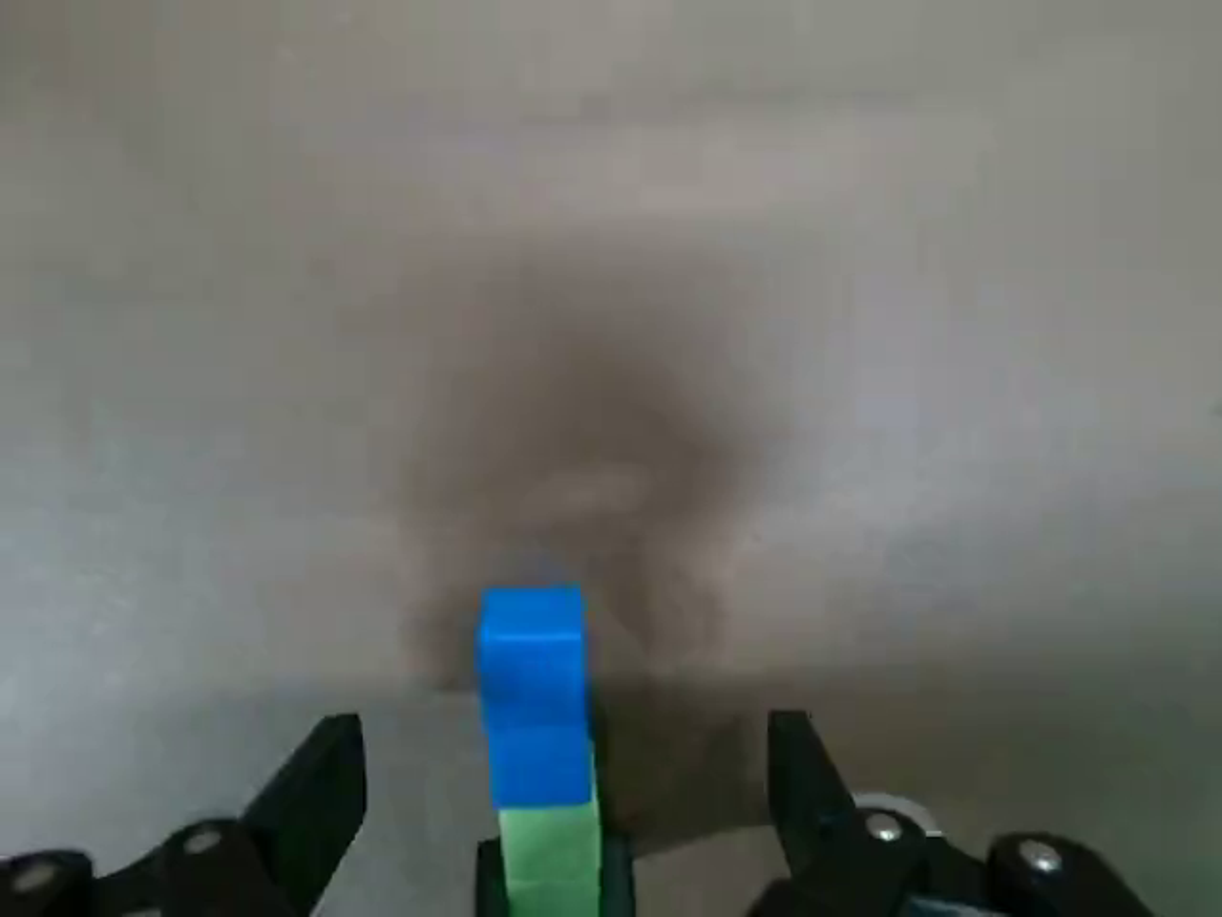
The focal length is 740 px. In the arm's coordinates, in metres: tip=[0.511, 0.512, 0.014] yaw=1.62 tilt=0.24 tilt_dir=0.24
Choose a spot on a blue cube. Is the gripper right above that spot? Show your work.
Blue cube: at (529, 669)
Where the gripper would land: (573, 720)
Offset right in the picture ~ -0.007 m
Offset up in the picture ~ 0.027 m
Picture right, in the arm's axes = (cos(yaw), sin(yaw)) = (cos(1.62), sin(1.62)) = (-0.049, 0.999)
Picture up, in the arm's axes = (-sin(yaw), cos(yaw)) = (-0.999, -0.049)
Move = offset right * picture right + offset up * picture up = -0.007 * (-0.049, 0.999) + 0.027 * (-0.999, -0.049) = (-0.027, -0.008) m
Goal = tip + move = (0.511, 0.512) + (-0.027, -0.008) = (0.484, 0.504) m
Distance to move = sqrt((-0.027)**2 + (-0.008)**2) = 0.028 m
Lined up (within 0.02 m)? 0.028 >= 0.02, so no
